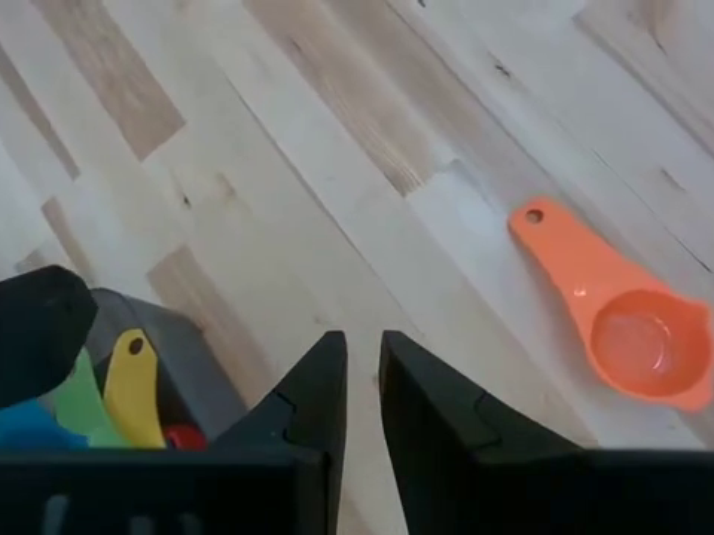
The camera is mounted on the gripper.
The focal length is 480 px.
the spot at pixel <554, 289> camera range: 29.9 centimetres.
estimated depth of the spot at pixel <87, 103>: 36.5 centimetres.
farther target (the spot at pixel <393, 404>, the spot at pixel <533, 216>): The spot at pixel <533, 216>.
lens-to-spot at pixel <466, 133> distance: 32.0 centimetres.
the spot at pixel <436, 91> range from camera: 32.7 centimetres.
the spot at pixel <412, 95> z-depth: 32.8 centimetres.
